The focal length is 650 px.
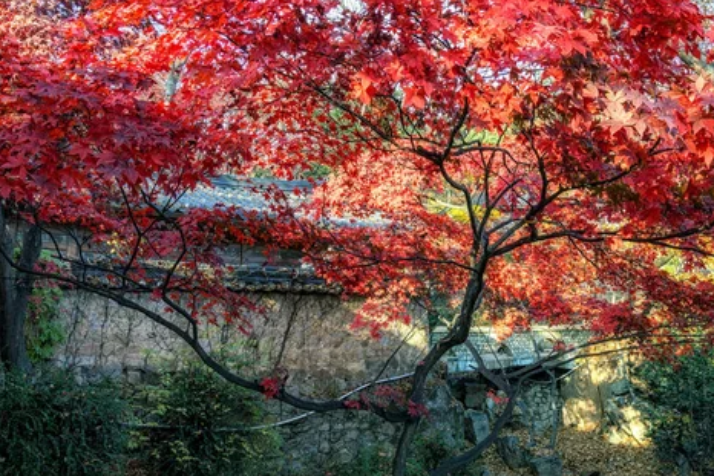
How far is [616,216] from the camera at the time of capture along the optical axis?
4914mm

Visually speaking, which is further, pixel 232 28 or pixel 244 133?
pixel 244 133

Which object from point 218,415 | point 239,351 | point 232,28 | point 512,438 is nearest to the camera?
point 232,28

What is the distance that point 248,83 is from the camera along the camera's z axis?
3.67 metres

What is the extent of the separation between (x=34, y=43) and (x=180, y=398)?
10.3 feet

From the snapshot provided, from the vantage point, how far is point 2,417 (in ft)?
16.0

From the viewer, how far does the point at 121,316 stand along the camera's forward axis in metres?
7.07

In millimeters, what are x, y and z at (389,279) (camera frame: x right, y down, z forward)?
(366, 453, 7173)

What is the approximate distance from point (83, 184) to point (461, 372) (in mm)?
8233

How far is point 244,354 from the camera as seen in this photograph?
7.24 metres

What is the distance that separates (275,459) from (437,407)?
207 cm

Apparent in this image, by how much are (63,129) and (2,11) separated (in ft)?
7.94

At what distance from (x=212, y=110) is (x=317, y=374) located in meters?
4.23

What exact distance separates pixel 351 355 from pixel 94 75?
5.01 meters

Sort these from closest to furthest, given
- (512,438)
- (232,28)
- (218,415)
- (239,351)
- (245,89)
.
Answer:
1. (232,28)
2. (245,89)
3. (218,415)
4. (239,351)
5. (512,438)

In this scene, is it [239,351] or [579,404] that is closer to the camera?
[239,351]

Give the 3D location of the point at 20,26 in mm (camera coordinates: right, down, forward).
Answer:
(-2464, -1555, 4893)

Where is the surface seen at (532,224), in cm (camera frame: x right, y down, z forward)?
(106, -8, 389)

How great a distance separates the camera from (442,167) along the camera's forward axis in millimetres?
3498

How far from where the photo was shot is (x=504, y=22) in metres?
2.71

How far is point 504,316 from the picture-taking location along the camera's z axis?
330 inches

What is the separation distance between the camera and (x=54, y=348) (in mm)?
6876
